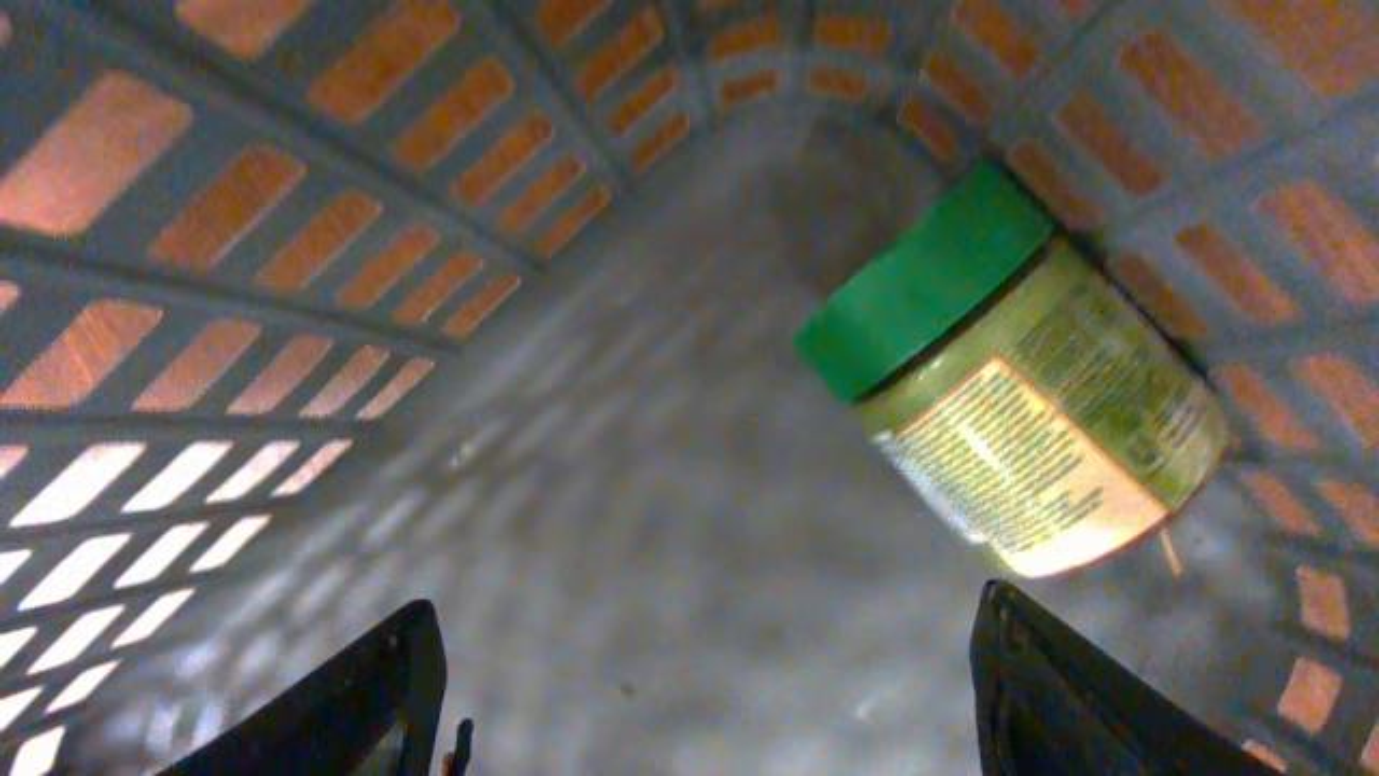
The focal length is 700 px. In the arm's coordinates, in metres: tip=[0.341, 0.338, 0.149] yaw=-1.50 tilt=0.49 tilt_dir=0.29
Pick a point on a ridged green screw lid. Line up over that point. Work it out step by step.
Ridged green screw lid: pixel (983, 229)
Spot straight below the gripper: (732, 503)
Gap right in the picture: about 0.056 m
Gap up in the picture: about 0.070 m
Picture right, in the arm's axes = (cos(yaw), sin(yaw)) = (cos(-1.50), sin(-1.50)) = (0.071, -0.997)
Picture up, in the arm's axes = (-sin(yaw), cos(yaw)) = (0.997, 0.071)
Move = gap right * picture right + gap up * picture up = 0.056 * (0.071, -0.997) + 0.070 * (0.997, 0.071) = (0.074, -0.051) m
Goal = tip + move = (0.341, 0.338) + (0.074, -0.051) = (0.415, 0.287) m
Length of the move = sqrt(0.074^2 + (-0.051)^2) = 0.090 m
Already lined up (within 0.02 m)? 0.090 >= 0.02, so no
